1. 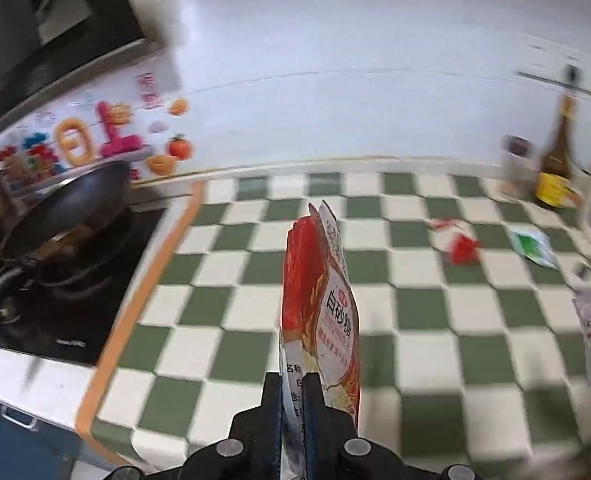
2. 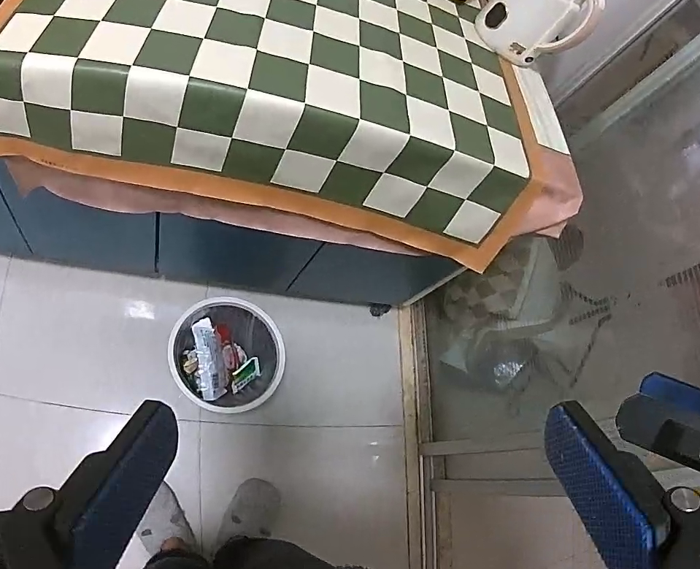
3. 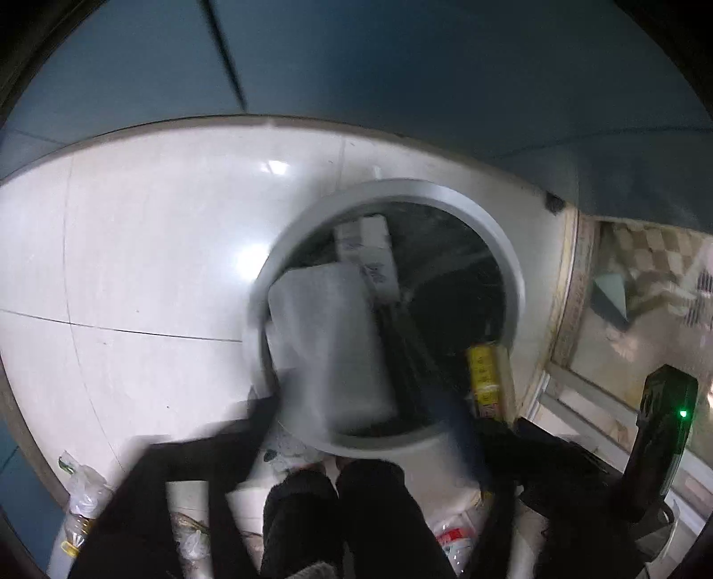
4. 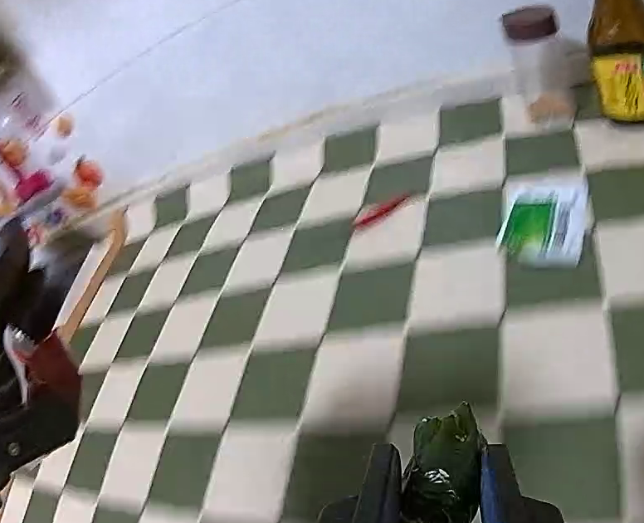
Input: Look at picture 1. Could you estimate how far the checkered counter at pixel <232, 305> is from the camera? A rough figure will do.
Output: The checkered counter at pixel <232, 305> sits about 43 centimetres away.
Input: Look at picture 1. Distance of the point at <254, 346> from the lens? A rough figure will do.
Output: 38 centimetres from the camera.
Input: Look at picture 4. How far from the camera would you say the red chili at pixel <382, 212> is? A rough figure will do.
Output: Depth: 52 centimetres.
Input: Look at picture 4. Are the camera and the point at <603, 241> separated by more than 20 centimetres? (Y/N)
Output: Y.
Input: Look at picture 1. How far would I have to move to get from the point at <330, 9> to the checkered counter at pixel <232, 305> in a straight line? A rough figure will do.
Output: Straight line: 50 centimetres.
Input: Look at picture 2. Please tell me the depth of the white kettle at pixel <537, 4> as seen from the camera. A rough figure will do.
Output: The camera is 61 centimetres from the white kettle at pixel <537, 4>.
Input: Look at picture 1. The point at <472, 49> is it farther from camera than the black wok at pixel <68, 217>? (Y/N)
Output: N.
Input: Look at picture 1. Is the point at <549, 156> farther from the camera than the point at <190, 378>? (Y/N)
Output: Y.
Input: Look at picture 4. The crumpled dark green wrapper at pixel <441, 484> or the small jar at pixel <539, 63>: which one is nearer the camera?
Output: The crumpled dark green wrapper, by the look of it.
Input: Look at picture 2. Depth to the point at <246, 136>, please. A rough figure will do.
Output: Its depth is about 53 centimetres.
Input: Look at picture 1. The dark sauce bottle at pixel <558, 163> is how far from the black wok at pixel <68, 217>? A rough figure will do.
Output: Just about 93 centimetres.
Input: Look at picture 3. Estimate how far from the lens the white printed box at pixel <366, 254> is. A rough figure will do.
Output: Its depth is about 26 centimetres.
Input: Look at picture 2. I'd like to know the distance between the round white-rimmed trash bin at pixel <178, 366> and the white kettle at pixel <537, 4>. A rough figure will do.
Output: Best guess: 96 centimetres.
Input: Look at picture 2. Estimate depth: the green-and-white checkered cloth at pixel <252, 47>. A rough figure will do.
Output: Depth: 50 centimetres.
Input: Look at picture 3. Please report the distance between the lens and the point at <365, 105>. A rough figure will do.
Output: About 25 centimetres from the camera.
